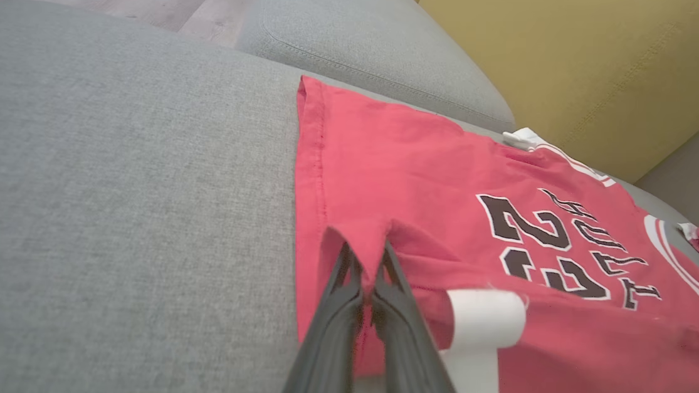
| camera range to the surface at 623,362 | 5.4 in |
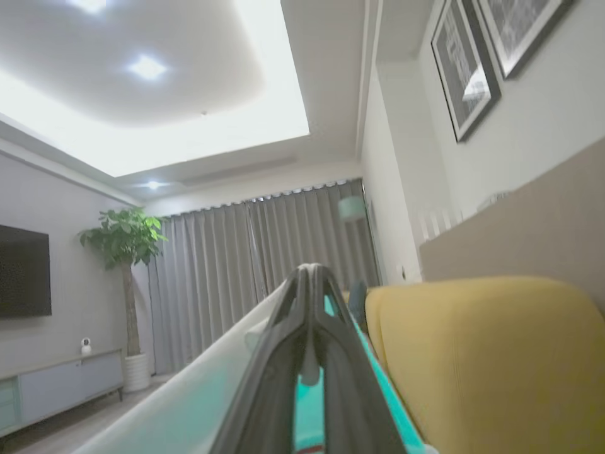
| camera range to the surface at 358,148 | 151.2 in |
